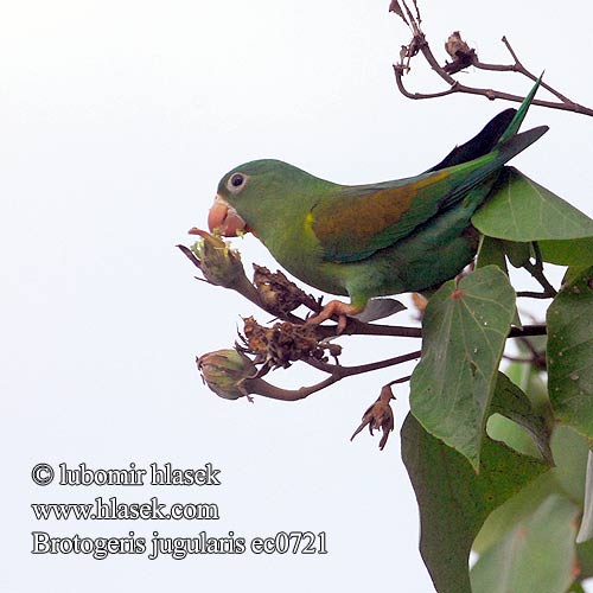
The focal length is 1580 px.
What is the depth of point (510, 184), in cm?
73.8
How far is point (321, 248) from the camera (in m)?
0.797
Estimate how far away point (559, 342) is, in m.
0.675
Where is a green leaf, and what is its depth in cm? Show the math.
Pixel: (463, 358)
Edge pixels: (446, 441), (479, 268)
Size in pixels = √((479 - 446)² + (441 - 268)²) = 176 px
Actual size ≈ 7.4 cm
Depth = focal length · actual size / size in pixels = 1580 · 7.4 / 176 = 66.4 cm
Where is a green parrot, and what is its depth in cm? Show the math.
Pixel: (371, 218)
Edge pixels: (212, 230), (547, 128)
Size in pixels = √((547 - 212)² + (230 - 128)²) = 350 px
Actual size ≈ 17.3 cm
Depth = focal length · actual size / size in pixels = 1580 · 17.3 / 350 = 78.1 cm
